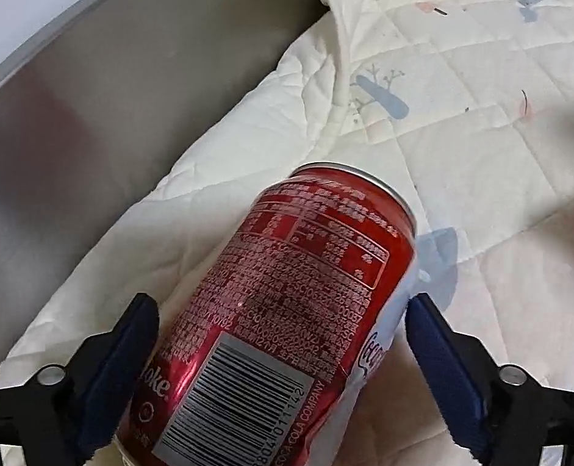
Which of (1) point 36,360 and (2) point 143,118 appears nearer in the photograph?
(1) point 36,360

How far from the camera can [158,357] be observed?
94 mm

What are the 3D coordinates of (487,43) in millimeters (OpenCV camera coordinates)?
(154, -140, 230)

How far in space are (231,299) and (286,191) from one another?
3.9 centimetres

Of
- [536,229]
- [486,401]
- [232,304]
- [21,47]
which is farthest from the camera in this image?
[536,229]

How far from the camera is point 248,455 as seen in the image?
0.251 ft

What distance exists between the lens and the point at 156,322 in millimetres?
106

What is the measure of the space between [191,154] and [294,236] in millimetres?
108

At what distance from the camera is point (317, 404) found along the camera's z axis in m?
0.09

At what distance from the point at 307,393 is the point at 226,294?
0.03 metres

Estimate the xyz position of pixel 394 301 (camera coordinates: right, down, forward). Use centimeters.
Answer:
(3.1, 2.0, 10.4)

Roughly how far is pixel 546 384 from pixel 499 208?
87 mm

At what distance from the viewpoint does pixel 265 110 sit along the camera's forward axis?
0.20 metres

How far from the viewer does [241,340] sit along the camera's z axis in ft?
0.29

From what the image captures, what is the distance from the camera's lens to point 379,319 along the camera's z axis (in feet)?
0.33

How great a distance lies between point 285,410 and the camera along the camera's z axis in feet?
0.27

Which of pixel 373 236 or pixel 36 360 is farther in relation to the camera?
pixel 36 360
